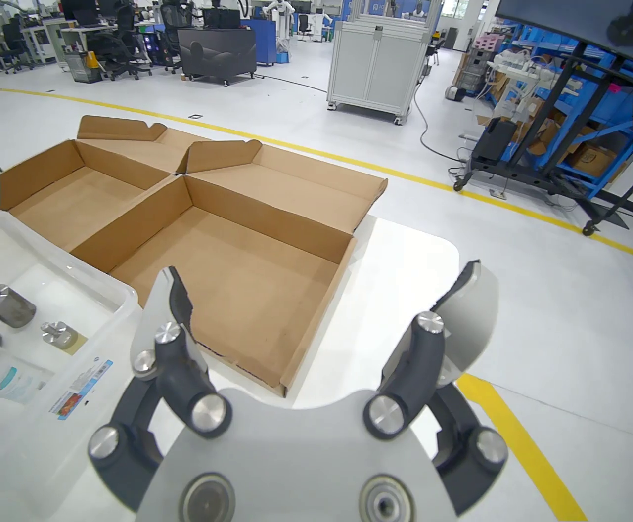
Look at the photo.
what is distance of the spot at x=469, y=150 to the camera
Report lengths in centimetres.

I'd estimate 229.1cm.

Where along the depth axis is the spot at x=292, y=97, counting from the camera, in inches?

Estimated at 121.5in.

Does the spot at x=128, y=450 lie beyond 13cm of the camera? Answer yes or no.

no

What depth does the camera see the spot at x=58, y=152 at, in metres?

Roughly 0.483m.

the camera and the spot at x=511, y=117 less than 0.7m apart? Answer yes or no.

no

